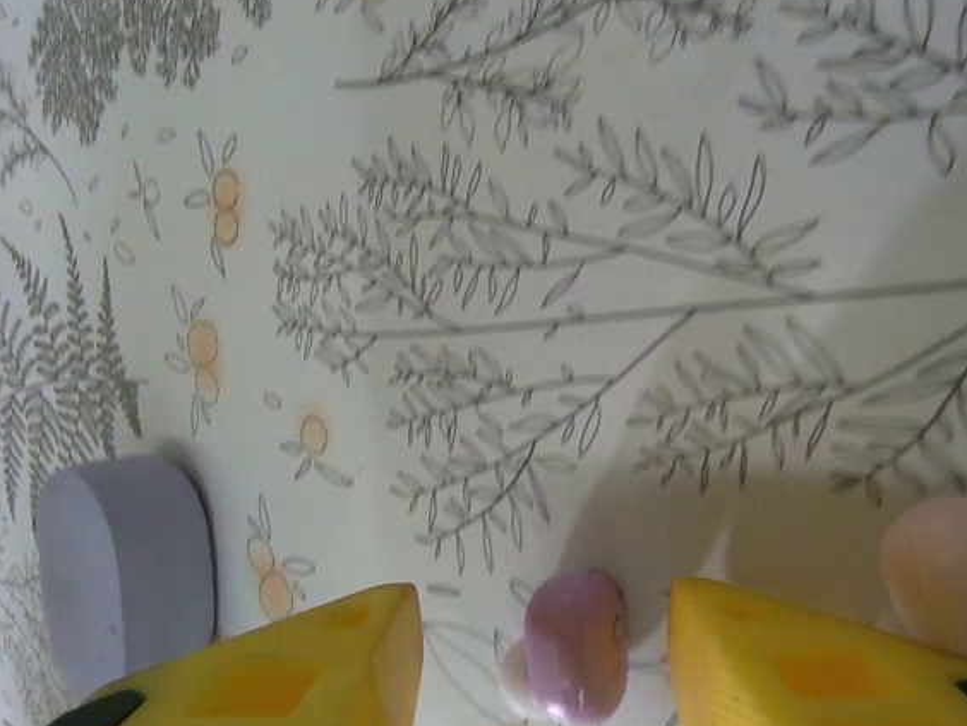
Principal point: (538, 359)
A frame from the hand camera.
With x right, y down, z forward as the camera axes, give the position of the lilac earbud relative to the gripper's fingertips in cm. [0.4, 0.5, 0.2]
